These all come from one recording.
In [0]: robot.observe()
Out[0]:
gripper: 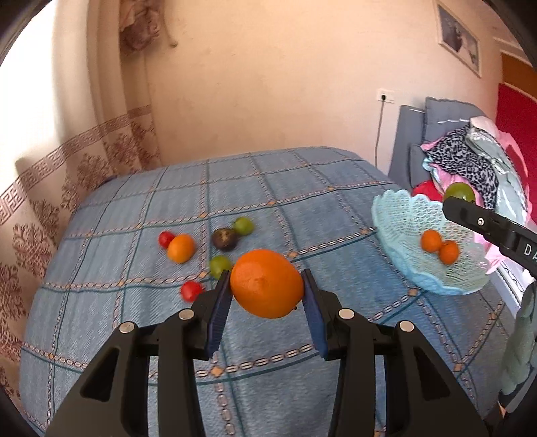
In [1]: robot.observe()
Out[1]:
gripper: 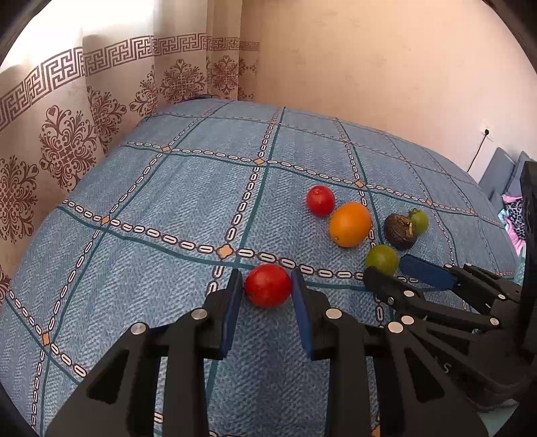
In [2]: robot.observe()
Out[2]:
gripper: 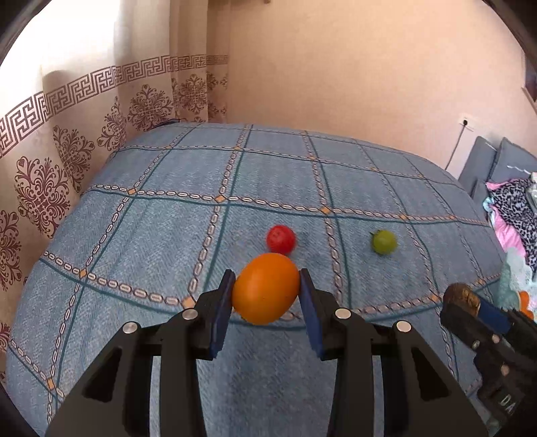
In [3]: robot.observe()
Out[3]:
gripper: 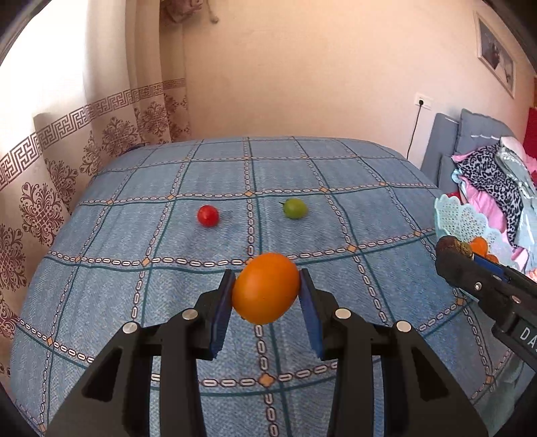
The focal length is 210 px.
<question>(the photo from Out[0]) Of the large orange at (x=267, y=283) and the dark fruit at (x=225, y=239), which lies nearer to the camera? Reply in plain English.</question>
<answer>Comparing how far the large orange at (x=267, y=283) and the dark fruit at (x=225, y=239) are from the camera, the nearer is the large orange.</answer>
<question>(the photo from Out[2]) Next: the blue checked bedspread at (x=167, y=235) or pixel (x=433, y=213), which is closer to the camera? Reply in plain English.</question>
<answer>Between pixel (x=433, y=213) and the blue checked bedspread at (x=167, y=235), the nearer to the camera turns out to be the blue checked bedspread at (x=167, y=235).</answer>
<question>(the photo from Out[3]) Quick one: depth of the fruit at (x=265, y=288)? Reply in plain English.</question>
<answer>Measured from the camera, the fruit at (x=265, y=288) is 9.9 cm away.</answer>
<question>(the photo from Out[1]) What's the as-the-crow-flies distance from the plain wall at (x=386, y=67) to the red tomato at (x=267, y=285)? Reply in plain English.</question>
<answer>Measured in 3D, the distance from the plain wall at (x=386, y=67) to the red tomato at (x=267, y=285) is 116.4 cm.</answer>
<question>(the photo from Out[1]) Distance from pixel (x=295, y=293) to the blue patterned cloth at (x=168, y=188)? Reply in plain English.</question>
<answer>The straight-line distance between the blue patterned cloth at (x=168, y=188) and pixel (x=295, y=293) is 15.8 cm.</answer>
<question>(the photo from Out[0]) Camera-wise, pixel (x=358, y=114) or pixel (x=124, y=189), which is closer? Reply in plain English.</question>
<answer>Out of pixel (x=358, y=114) and pixel (x=124, y=189), closest to the camera is pixel (x=124, y=189).</answer>
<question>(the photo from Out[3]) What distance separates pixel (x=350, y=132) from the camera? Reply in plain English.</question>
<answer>Pixel (x=350, y=132) is at a depth of 113.3 cm.</answer>
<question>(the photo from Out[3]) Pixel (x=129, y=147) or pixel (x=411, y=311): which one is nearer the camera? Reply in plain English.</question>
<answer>When pixel (x=129, y=147) and pixel (x=411, y=311) are compared by distance to the camera, the closer is pixel (x=411, y=311).</answer>
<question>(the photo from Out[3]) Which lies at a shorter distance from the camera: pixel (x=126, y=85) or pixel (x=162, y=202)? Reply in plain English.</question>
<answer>Pixel (x=126, y=85) and pixel (x=162, y=202) differ in depth, and the closer of them is pixel (x=162, y=202).</answer>
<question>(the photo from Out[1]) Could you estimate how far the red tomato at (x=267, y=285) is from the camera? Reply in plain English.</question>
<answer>Judging by eye, the red tomato at (x=267, y=285) is 11.1 cm from the camera.</answer>
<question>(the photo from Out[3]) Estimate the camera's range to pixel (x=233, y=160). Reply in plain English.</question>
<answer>In camera coordinates, pixel (x=233, y=160) has a depth of 40.1 cm.</answer>
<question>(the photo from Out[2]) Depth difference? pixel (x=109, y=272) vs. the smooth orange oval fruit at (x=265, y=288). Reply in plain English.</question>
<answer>Relative to the smooth orange oval fruit at (x=265, y=288), pixel (x=109, y=272) is further back by 5.0 cm.</answer>
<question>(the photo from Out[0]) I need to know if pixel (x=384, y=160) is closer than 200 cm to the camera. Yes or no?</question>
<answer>Yes</answer>
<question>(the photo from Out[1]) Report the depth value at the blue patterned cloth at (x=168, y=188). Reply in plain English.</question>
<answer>The camera depth at the blue patterned cloth at (x=168, y=188) is 18.9 cm.</answer>
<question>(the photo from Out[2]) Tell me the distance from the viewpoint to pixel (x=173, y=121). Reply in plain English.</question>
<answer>Pixel (x=173, y=121) sits 45.3 cm from the camera.</answer>
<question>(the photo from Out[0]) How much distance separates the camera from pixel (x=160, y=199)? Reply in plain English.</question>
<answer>Pixel (x=160, y=199) appears at a camera distance of 39.1 cm.</answer>
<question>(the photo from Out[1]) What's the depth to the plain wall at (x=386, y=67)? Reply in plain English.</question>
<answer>The plain wall at (x=386, y=67) has a depth from the camera of 68.5 cm.</answer>
